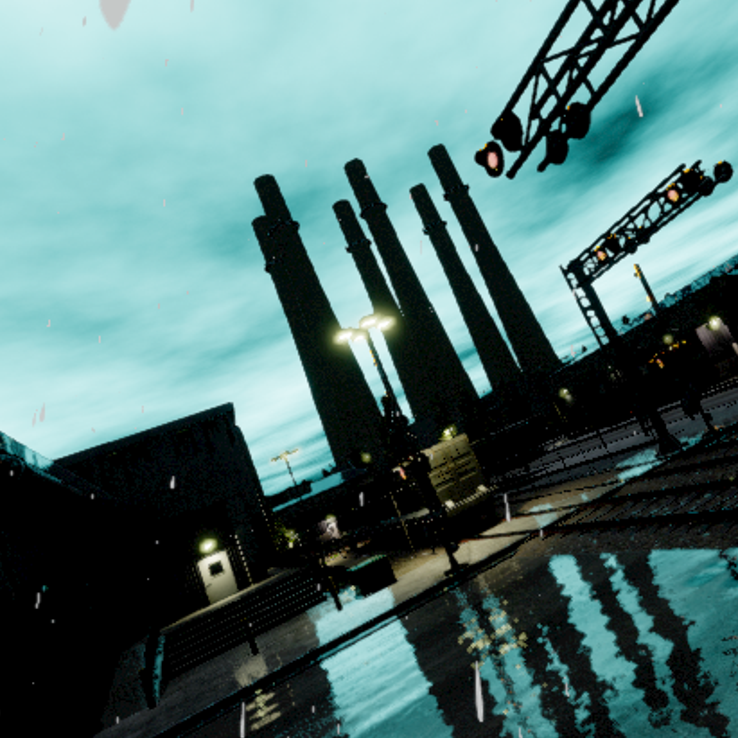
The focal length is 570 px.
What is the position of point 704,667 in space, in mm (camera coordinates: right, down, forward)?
(3974, 3503, 6551)

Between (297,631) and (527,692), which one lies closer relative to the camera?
(527,692)

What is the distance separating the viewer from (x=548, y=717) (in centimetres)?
724

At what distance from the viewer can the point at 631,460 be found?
25115 mm

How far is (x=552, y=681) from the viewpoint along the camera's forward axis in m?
8.16

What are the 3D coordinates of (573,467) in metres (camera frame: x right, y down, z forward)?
(13.21, 6.27, 35.81)

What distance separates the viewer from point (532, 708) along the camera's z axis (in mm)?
7677

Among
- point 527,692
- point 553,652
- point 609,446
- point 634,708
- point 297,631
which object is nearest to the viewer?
point 634,708

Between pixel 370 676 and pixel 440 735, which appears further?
pixel 370 676

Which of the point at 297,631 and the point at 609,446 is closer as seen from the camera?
the point at 297,631

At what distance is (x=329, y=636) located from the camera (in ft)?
57.2

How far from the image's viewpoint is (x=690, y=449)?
68.7 ft

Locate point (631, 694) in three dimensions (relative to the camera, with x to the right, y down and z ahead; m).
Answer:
(3.18, 3.89, 6.80)

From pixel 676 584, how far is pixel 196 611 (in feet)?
95.5

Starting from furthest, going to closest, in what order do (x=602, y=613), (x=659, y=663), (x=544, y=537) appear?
(x=544, y=537) → (x=602, y=613) → (x=659, y=663)

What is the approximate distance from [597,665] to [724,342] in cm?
4801

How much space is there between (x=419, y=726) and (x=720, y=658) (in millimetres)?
4532

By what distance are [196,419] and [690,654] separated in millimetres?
47572

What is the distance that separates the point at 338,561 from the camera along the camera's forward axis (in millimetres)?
46899

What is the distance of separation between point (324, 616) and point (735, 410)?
67.8 feet

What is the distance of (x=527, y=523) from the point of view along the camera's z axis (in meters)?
21.2

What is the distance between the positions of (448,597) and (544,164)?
1201 centimetres

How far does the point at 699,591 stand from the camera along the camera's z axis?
28.4 ft
